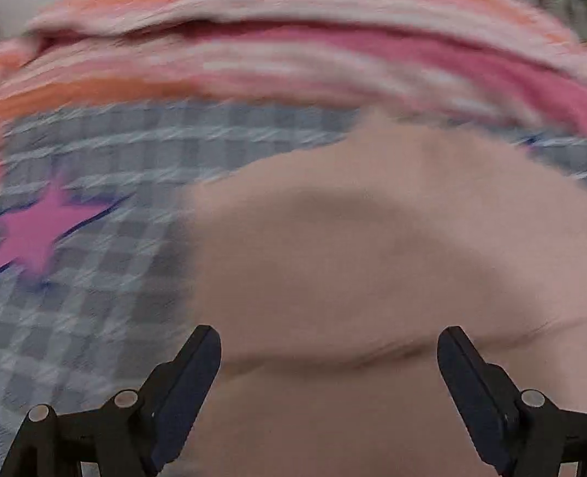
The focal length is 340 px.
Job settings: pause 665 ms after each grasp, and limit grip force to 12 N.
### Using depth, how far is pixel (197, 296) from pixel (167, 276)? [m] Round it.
That's roughly 0.04 m.

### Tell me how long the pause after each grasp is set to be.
665 ms

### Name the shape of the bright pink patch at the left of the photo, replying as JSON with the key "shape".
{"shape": "star"}

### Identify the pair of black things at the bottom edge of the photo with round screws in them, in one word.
gripper

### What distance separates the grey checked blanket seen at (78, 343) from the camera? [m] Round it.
It's about 0.17 m away.

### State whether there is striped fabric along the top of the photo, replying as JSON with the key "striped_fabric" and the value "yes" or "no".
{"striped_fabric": "yes"}

